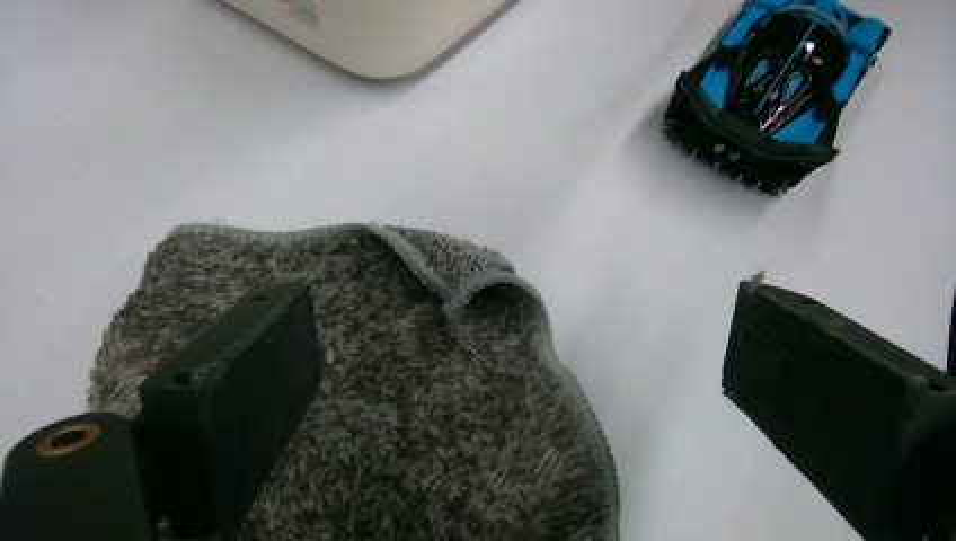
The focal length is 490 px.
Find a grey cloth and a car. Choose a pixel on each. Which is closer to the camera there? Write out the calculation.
Grey cloth: at (449, 445), depth ≈ 12.5 cm
Car: at (765, 91), depth ≈ 20.7 cm
Comparison: 12.5 < 20.7
Closer: grey cloth
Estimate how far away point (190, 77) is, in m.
0.238
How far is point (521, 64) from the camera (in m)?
0.251
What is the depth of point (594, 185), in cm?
21.6
